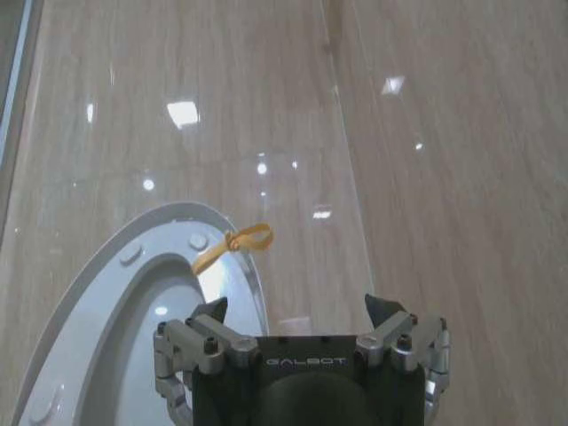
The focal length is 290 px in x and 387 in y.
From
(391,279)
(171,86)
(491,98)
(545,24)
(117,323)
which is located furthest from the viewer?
(171,86)

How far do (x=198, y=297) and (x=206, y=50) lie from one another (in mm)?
764

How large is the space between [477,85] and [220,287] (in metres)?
0.431

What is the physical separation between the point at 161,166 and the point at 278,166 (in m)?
0.364

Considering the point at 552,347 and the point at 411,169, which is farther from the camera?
the point at 411,169

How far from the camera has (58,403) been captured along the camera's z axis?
1.325 ft

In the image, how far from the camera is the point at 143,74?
985mm

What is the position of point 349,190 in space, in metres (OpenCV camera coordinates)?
(0.189, -0.067, 0.875)

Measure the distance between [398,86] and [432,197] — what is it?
19.3 cm

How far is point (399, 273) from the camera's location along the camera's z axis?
60.8 centimetres

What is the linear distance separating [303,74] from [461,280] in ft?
2.545

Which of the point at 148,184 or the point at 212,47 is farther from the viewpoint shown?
the point at 212,47

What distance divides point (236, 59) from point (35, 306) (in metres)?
0.817

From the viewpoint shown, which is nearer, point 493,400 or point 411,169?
point 493,400

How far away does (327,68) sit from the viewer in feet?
3.331

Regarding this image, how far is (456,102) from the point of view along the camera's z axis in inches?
15.23

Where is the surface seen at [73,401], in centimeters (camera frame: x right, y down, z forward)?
(-31.1, 19.8, 40.7)

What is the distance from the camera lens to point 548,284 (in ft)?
0.896

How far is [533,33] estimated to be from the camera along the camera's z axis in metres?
0.271

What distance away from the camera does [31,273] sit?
76.9 cm

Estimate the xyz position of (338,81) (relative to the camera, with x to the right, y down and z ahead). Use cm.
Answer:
(17.3, -35.1, 96.3)

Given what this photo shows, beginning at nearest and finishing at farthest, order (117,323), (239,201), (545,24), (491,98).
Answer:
(545,24), (491,98), (117,323), (239,201)

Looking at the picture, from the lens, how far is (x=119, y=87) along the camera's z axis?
96.7cm
